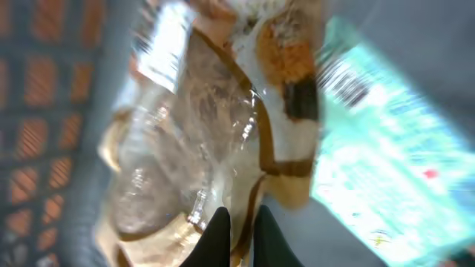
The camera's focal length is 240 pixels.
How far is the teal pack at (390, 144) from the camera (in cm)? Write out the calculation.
Real size ≈ 7.4 cm
Endpoints: (329, 210), (430, 102)
Size in pixels = √((430 - 329)² + (210 - 102)²) = 148 px
Depth = focal length · real size / size in pixels = 240 · 7.4 / 148 = 12.0 cm
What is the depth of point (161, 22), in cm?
13.0
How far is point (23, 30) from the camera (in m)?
0.108
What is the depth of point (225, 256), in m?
0.065
